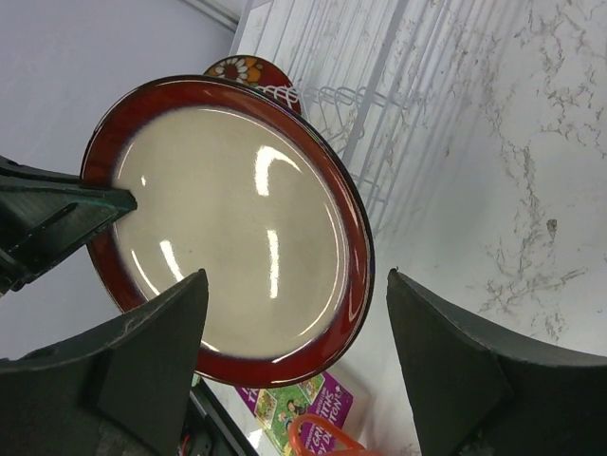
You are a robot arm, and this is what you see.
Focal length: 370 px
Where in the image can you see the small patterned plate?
(242, 69)
